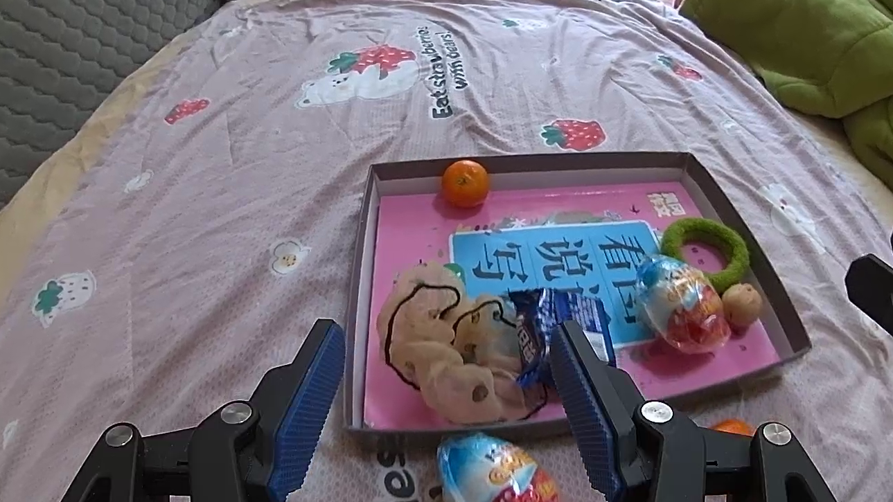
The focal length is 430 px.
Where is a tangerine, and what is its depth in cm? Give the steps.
Position in the image: (465, 183)
Edge pixels: (465, 159), (465, 210)
Size in pixels = 210 − 159 = 51 px
Real size ≈ 4.0 cm
Distance from the camera = focal length × real size / size in pixels = 430 × 4.0 / 51 = 33.7 cm
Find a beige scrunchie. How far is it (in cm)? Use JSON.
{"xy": [441, 352], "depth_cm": 19.9}
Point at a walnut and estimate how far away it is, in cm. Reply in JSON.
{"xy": [743, 304], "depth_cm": 23.9}
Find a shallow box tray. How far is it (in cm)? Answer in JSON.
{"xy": [659, 205], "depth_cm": 34.8}
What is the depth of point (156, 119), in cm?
46.3
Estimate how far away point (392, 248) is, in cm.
32.2
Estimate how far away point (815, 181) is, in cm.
37.1
